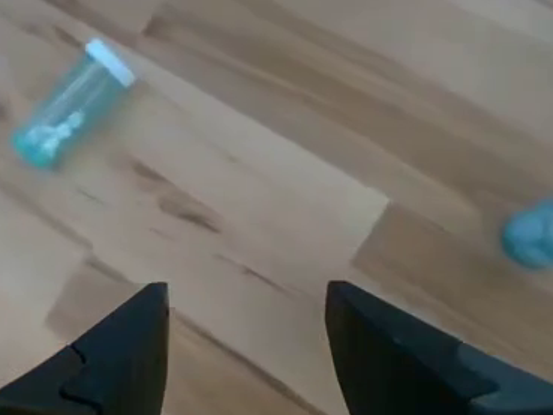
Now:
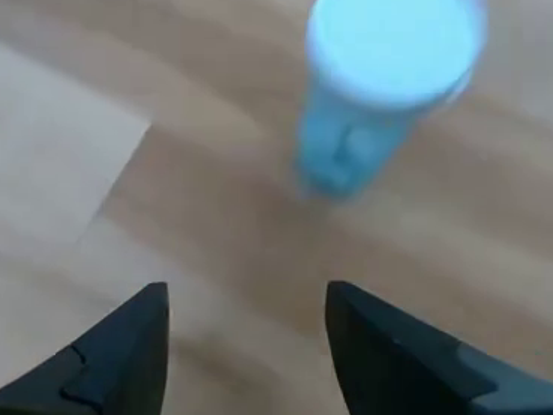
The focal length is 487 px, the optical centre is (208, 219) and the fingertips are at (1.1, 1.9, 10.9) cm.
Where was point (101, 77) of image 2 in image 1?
[353, 162]
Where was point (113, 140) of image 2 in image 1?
[360, 209]
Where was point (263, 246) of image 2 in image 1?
[471, 296]
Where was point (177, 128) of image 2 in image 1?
[411, 205]
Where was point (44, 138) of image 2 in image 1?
[309, 204]
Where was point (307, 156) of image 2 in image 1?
[514, 237]
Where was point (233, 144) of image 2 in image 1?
[454, 220]
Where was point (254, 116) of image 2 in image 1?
[473, 201]
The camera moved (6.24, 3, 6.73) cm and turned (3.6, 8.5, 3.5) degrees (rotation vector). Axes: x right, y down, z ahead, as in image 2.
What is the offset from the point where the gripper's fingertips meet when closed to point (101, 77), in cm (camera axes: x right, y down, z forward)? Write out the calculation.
In image 1: (353, 162)
Lens distortion: small
With the camera's turn undone = (353, 162) rotated by (-3.6, -8.5, -3.5) degrees = (274, 188)
Parallax in x = 274 - 101 = 173 px
Pixels from centre = 274 - 208 = 66 px
Depth = (focal length × move right - pixels from centre × move ahead) / parallax = (487 × 6.24 - 66 × 6.73) / 173 = (3038.88 - 444.18) / 173 = 2594.7 / 173 = 15.0 cm
Right of the camera = (x - centre x) × depth / focal length = (101 - 208) × 15.0 / 487 = -3.3 cm
Down from the camera = (y - centre y) × depth / focal length = (77 - 219) × 15.0 / 487 = -4.4 cm
Offset = (right, down, depth) - fingertips = (-3.3, -4.4, 15.0) - (1.1, 1.9, 10.9) = (-4.4, -6.3, 4.1) cm
Between the fingers? no
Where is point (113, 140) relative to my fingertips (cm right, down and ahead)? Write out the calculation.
In image 1: (360, 209)
Lens distortion: small
With the camera's turn undone = (360, 209) rotated by (-3.6, -8.5, -3.5) degrees = (284, 233)
Parallax in x = 284 - 113 = 171 px
Pixels from centre = 284 - 208 = 76 px
Depth = (focal length × move right - pixels from centre × move ahead) / parallax = (487 × 6.24 - 76 × 6.73) / 171 = (3038.88 - 511.48) / 171 = 2527.4 / 171 = 14.8 cm
Right of the camera = (x - centre x) × depth / focal length = (113 - 208) × 14.8 / 487 = -2.9 cm
Down from the camera = (y - centre y) × depth / focal length = (140 - 219) × 14.8 / 487 = -2.4 cm
Offset = (right, down, depth) - fingertips = (-2.9, -2.4, 14.8) - (1.1, 1.9, 10.9) = (-4.0, -4.3, 3.9) cm
Between the fingers? no
